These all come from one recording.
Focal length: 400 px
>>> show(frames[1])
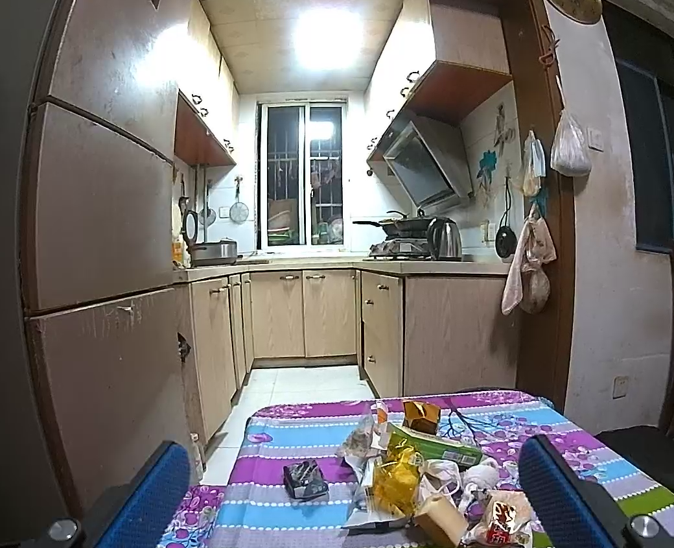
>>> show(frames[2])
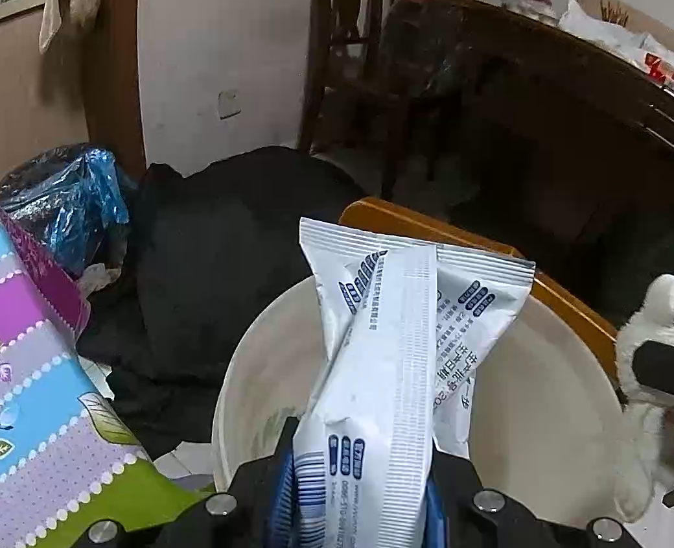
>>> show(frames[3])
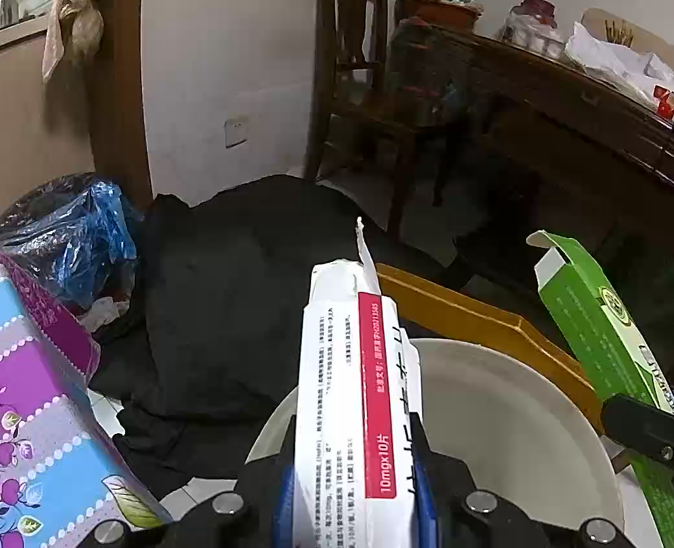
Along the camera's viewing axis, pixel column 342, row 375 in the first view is 9 ft out.
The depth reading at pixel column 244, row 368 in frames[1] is 8 ft.
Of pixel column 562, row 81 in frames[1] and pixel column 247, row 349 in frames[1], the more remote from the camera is pixel column 247, row 349 in frames[1].
